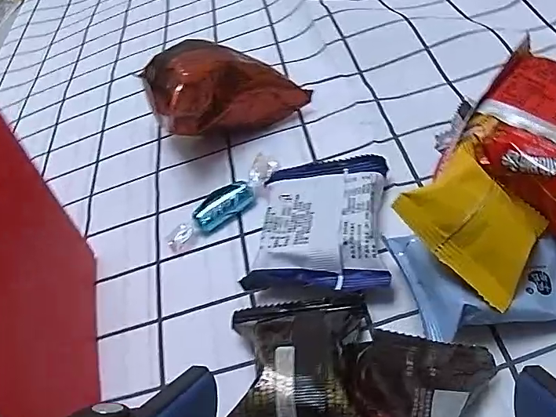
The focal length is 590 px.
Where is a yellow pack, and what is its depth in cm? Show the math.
Pixel: (470, 230)
Endpoints: (435, 176), (523, 277)
Size in pixels = sqrt((523 - 435)^2 + (277 - 176)^2) = 134 px
True size ≈ 5.0 cm
Distance = focal length * true size / size in pixels = 590 * 5.0 / 134 = 22.0 cm
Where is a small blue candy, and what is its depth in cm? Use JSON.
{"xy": [221, 206], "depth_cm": 29.9}
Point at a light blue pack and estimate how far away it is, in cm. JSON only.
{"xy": [451, 304], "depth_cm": 21.5}
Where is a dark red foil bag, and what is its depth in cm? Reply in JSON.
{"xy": [215, 89], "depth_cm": 31.5}
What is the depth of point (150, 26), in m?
0.509
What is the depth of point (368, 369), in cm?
19.2
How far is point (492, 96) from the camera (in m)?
0.255
